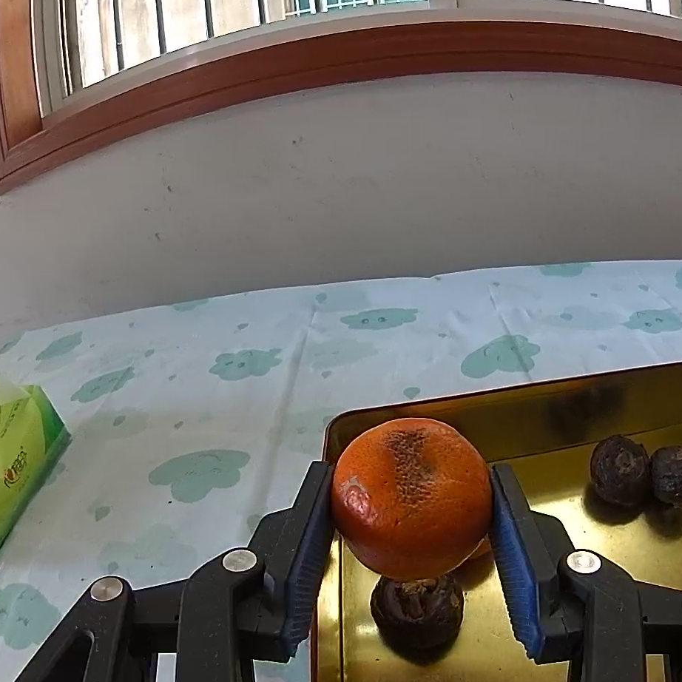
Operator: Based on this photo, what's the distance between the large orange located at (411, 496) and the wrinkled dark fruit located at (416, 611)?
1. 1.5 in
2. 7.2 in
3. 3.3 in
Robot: 3
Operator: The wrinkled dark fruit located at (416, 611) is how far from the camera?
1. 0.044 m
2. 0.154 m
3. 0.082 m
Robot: 2
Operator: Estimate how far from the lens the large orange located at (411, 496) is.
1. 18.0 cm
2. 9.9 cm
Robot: 2
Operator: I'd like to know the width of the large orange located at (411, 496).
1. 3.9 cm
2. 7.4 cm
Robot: 1
